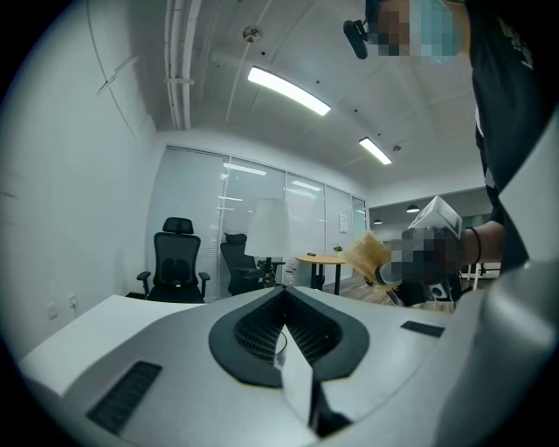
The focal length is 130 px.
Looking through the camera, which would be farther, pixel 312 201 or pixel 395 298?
pixel 312 201

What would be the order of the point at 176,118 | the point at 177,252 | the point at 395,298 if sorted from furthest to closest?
1. the point at 176,118
2. the point at 177,252
3. the point at 395,298

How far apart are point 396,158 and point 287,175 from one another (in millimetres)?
3660

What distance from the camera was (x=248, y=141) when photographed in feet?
7.53

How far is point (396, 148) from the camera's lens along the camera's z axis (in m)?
2.71

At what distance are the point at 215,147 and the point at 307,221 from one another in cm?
227.2

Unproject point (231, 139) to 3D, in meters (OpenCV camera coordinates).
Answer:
(-0.937, -1.560, 2.139)

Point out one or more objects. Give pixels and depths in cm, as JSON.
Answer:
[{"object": "scrubber", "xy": [369, 255], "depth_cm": 14.7}]

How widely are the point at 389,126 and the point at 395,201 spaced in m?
2.16

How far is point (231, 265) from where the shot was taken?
1.43 m

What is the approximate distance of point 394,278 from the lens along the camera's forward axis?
0.12 meters

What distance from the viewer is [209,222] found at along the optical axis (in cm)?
187.2

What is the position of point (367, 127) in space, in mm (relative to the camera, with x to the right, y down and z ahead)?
(2132, -2373, 2498)

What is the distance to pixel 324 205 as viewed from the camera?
3.04m

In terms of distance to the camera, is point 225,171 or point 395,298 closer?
point 395,298

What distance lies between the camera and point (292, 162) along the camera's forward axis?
2723 millimetres

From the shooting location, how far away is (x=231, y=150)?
2132 mm

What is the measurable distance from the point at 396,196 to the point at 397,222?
3.002 feet
